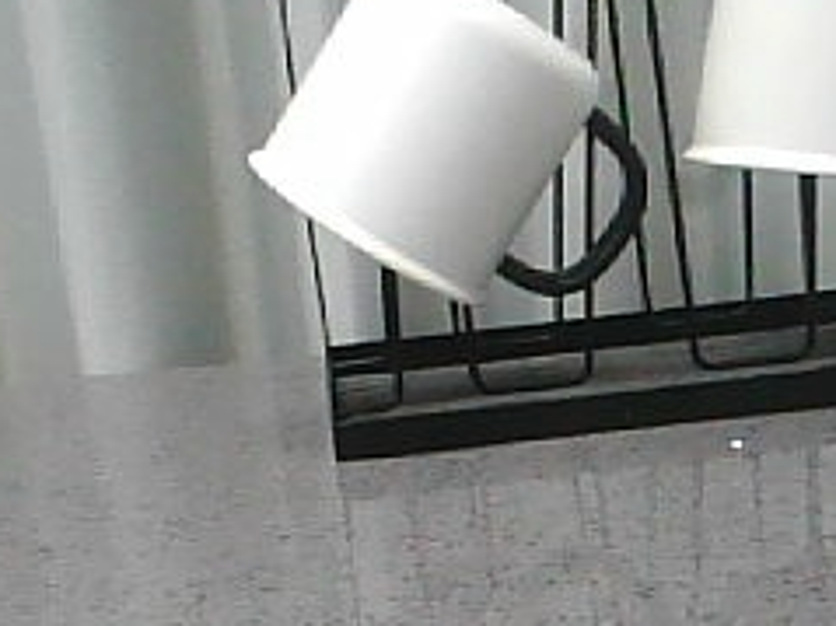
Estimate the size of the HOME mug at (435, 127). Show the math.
Physical span ≈ 12.5 cm
Edges: (320, 55), (625, 247)
Span in pixels = √((625 - 320)² + (247 - 55)²) = 360 px
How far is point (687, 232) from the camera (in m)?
0.743
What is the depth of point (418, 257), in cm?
55.5
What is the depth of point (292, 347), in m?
0.795
